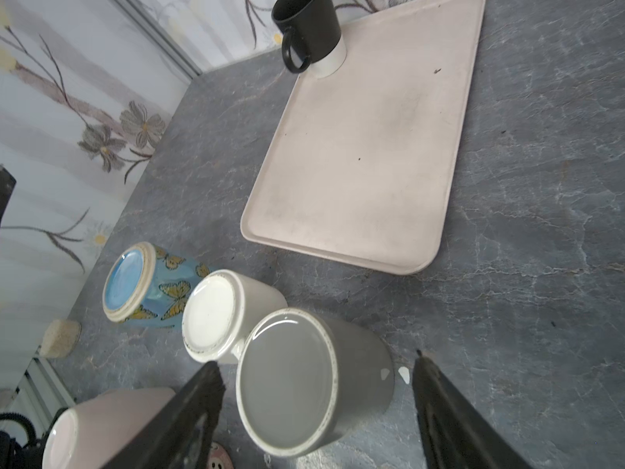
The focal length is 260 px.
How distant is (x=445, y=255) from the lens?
0.817ft

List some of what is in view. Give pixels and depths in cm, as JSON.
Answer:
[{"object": "grey mug", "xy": [295, 386], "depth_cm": 16.1}]

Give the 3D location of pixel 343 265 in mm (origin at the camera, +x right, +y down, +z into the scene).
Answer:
(36, 32, 298)

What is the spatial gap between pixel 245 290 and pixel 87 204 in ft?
1.927

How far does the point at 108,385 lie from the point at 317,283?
0.387 metres

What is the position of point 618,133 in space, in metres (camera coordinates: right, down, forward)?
(0.257, -0.079, 0.215)

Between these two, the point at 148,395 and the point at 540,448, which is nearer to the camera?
the point at 540,448

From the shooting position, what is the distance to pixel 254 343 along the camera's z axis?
0.184 meters

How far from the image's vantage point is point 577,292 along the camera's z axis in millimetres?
196

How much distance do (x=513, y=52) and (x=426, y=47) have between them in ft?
0.335

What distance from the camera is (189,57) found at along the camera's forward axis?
2.357 ft

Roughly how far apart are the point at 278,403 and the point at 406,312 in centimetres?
14.1

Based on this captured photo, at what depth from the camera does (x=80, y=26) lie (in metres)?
0.561

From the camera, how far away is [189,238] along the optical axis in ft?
1.507

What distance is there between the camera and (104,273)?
56.5cm

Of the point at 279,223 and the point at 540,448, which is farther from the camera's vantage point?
the point at 279,223

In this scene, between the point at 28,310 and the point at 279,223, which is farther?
the point at 28,310

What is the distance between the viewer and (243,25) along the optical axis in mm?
583
